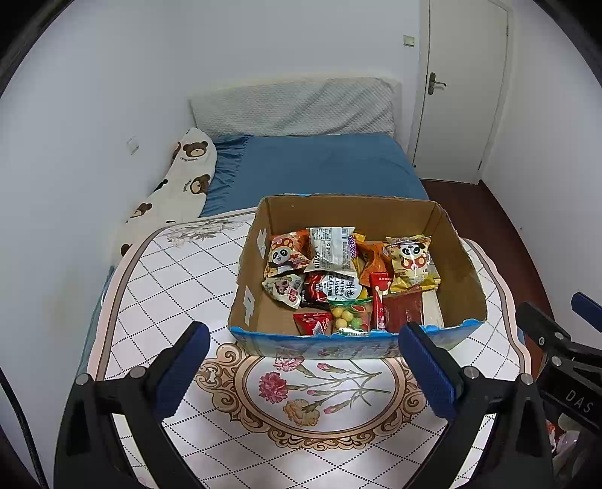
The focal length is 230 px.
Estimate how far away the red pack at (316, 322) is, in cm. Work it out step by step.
Physical size ≈ 5.5 cm
Edges: (295, 324), (331, 322)
Size in the image = √((331 − 295)² + (324 − 322)²) = 36 px
Distance from the camera = focal length × physical size / size in the image = 230 × 5.5 / 36 = 35.1 cm
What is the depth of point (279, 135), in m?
1.571
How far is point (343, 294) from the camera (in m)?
0.376
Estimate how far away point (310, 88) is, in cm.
130.4
